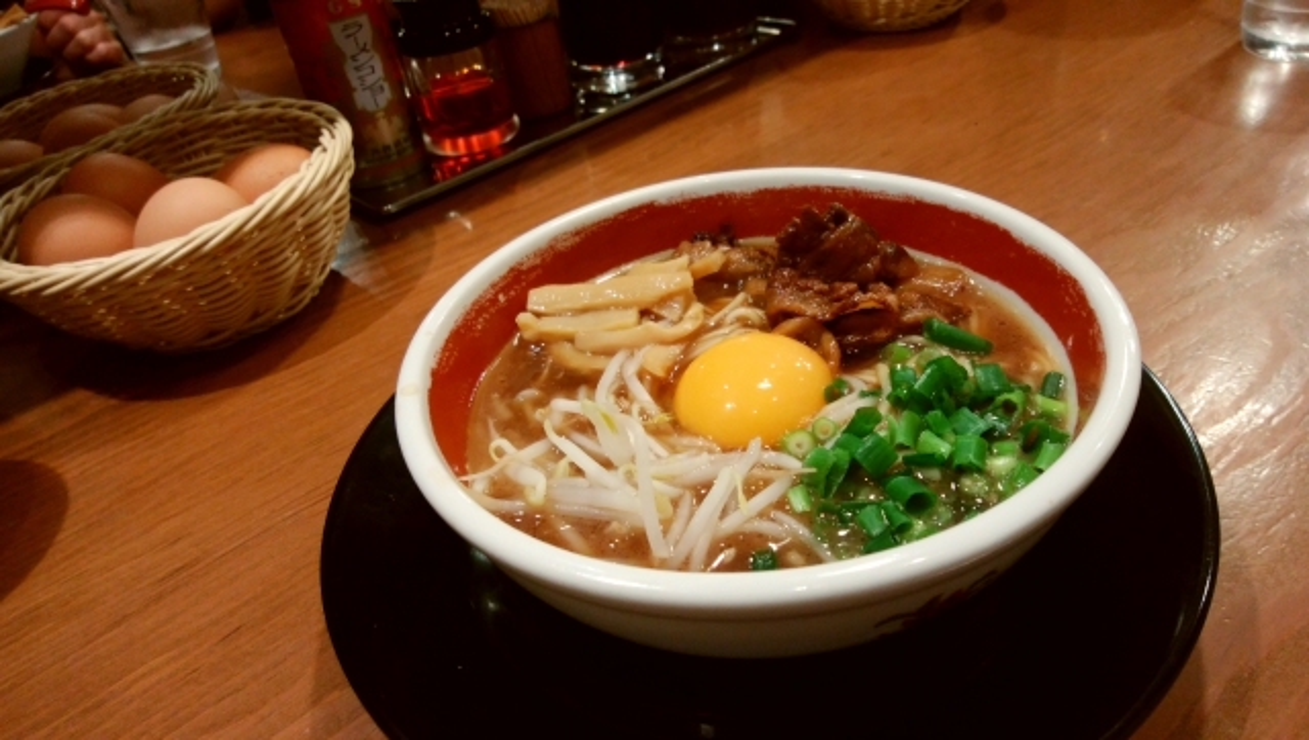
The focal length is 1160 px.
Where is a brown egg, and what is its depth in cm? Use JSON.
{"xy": [72, 229], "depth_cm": 44.1}
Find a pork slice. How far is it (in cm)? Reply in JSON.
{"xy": [843, 250], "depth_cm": 34.8}
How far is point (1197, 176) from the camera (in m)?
0.481
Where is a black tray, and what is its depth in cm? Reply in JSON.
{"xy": [555, 131], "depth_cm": 59.2}
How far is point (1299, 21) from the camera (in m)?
0.566
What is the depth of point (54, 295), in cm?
40.6
